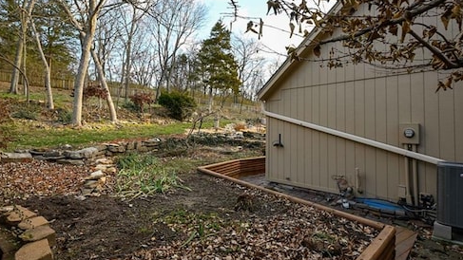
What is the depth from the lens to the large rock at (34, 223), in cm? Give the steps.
Edge pixels: (18, 227), (46, 219)
Real size parallel to the image plane ≈ 28.8 cm
Apparent size = √((46 − 18)² + (227 − 219)²) = 29 px
Focal length ≈ 240 px
Distance from the camera = focal length × real size / apparent size = 240 × 28.8 / 29 = 238.3 cm
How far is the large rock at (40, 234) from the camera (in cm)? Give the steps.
Edge pixels: (20, 235), (55, 236)
Real size parallel to the image plane ≈ 32.1 cm
Apparent size = √((55 − 20)² + (236 − 235)²) = 35 px
Distance from the camera = focal length × real size / apparent size = 240 × 32.1 / 35 = 220.1 cm
